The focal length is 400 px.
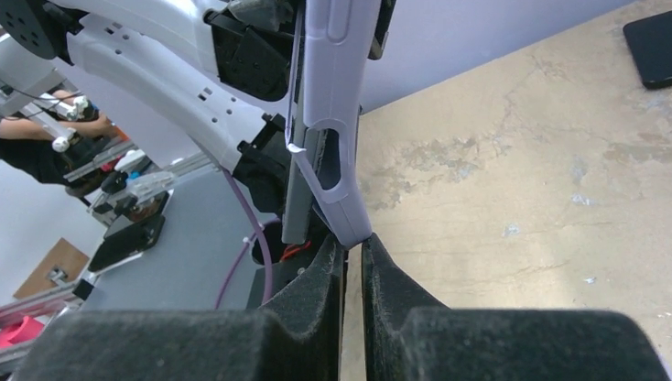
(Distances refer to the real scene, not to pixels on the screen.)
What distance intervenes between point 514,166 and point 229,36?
0.318 m

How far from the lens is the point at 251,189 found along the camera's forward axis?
16.94 inches

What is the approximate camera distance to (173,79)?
1.325 ft

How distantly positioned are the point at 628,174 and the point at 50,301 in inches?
34.82

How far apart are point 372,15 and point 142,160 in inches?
50.87

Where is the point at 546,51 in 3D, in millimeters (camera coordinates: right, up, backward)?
(298, 197, -549)

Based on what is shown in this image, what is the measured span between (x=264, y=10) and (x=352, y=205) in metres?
0.074

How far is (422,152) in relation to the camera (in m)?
0.532

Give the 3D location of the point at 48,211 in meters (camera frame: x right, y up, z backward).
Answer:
(-1.854, -0.135, -2.654)

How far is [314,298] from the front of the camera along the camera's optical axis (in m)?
0.085

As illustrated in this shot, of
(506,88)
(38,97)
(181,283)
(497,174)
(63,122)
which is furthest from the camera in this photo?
(63,122)

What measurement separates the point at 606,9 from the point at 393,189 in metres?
0.414

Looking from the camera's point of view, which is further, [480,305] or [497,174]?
[497,174]

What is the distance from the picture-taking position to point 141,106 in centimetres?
98.2

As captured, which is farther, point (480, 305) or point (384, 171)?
point (384, 171)

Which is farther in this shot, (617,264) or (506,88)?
(506,88)

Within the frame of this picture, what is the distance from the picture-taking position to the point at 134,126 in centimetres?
103.6

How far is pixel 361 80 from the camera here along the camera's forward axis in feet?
0.291

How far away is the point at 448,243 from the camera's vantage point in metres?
0.403

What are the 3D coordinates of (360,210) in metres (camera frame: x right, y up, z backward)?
(0.007, -0.006, -0.120)

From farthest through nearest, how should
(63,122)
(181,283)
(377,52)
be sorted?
(63,122), (181,283), (377,52)

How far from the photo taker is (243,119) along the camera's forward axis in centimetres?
41.7

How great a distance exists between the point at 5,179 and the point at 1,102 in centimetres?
189.1
